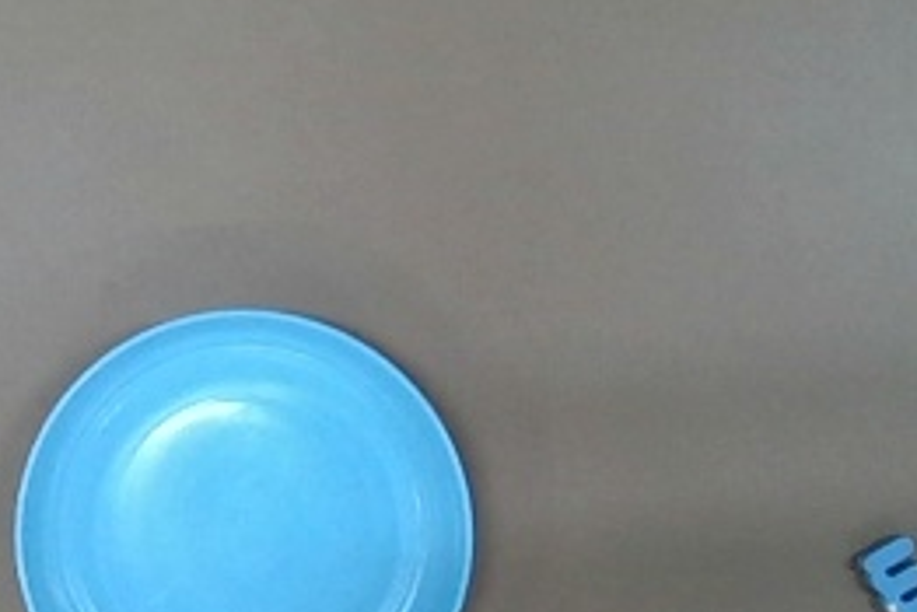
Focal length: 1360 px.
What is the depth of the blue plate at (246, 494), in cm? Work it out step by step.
Actual span ~ 19.8 cm
Opposite edges: (19, 536), (470, 536)
Apparent span = 470 - 19 = 451 px
Depth = focal length * actual span / apparent span = 1360 * 19.8 / 451 = 59.7 cm
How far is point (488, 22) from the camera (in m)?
0.604
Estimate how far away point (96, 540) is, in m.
0.611
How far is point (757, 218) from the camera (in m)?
0.607
